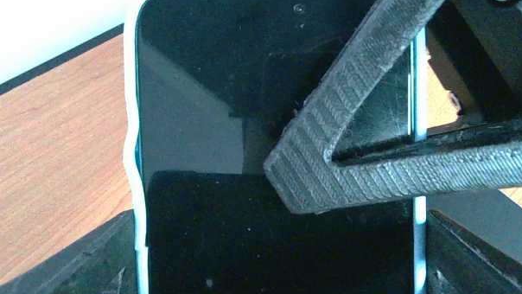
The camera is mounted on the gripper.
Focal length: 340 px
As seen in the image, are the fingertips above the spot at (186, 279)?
Yes.
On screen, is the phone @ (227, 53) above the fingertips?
Yes.
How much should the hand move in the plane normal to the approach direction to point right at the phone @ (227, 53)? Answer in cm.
Move the gripper 1.3cm to the left and 4.8cm up.
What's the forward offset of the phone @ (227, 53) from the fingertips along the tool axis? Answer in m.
Around 0.011m forward.
